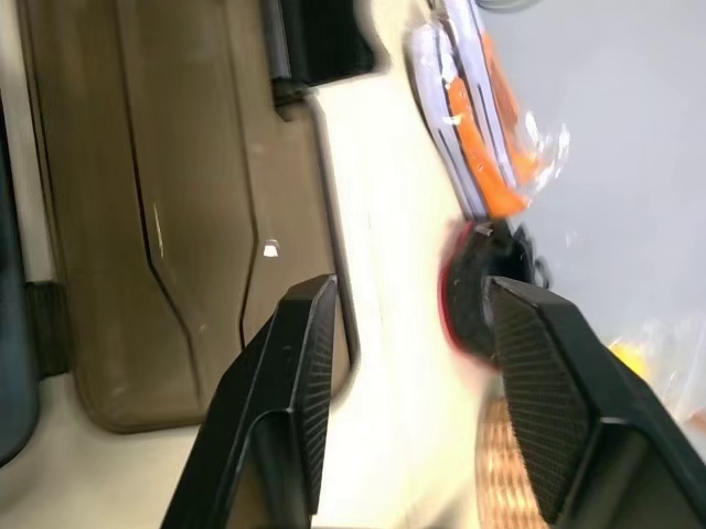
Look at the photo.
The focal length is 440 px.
What is the true 3D distance from pixel (584, 494) to pixel (427, 41)?
Answer:
~0.407 m
Distance from pixel (306, 438) to pixel (303, 457)?
Answer:
~0.003 m
For this image, determine the depth of pixel (427, 41).
Answer:
~0.391 m
Of the two, pixel (440, 94) and pixel (584, 494), which one is farther back?
Answer:
pixel (440, 94)
What's the distance to pixel (306, 438) from the camera position?
Answer:
~0.066 m
